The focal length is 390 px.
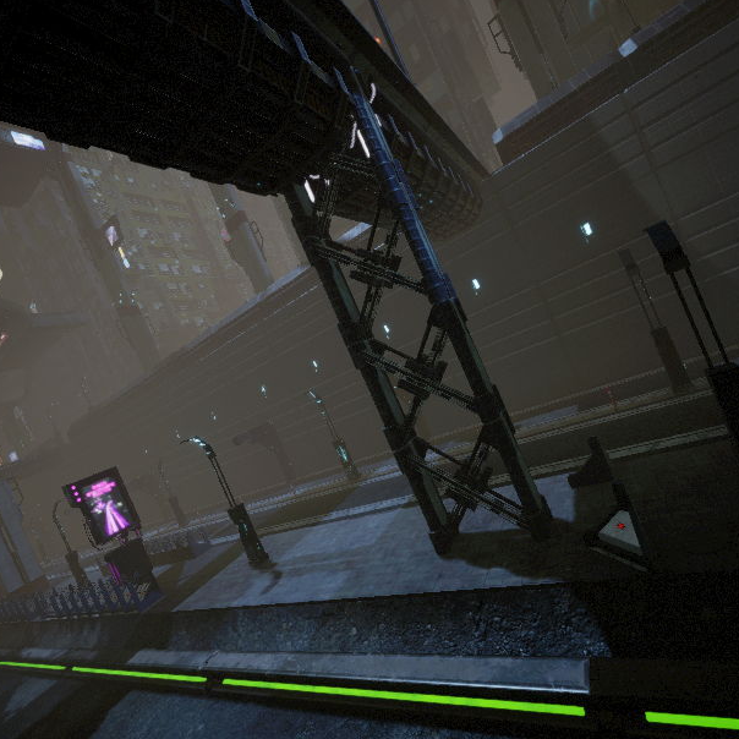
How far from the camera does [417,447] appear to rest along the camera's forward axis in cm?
1082

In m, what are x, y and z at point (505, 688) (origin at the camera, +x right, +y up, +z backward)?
(2.21, -5.16, -6.21)

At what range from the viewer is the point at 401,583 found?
9.79m

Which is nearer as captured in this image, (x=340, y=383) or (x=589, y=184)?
(x=589, y=184)

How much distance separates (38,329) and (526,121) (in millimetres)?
54802

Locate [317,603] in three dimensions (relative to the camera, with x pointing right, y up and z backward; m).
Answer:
(-1.44, -6.52, -10.76)

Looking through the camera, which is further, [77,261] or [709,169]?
[77,261]

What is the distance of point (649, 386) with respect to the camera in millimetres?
16310

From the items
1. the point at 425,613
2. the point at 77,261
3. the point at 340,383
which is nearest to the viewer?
the point at 425,613

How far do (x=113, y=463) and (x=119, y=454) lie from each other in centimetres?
198

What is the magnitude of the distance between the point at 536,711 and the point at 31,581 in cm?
3691

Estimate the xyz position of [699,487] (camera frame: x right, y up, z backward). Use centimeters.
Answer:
(723, -260, -844)

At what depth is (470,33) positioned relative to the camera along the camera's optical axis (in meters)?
39.7

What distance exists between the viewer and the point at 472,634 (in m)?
8.04

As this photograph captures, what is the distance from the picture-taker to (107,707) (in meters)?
12.1

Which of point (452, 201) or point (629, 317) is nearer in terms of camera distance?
point (452, 201)

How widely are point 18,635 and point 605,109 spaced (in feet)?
134

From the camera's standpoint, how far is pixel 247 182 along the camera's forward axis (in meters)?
9.04

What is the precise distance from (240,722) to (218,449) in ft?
88.7

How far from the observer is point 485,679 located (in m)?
6.52

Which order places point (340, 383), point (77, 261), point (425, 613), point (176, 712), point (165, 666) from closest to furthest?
point (425, 613) < point (176, 712) < point (165, 666) < point (340, 383) < point (77, 261)

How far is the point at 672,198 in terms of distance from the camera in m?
16.9

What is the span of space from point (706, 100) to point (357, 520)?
21807mm
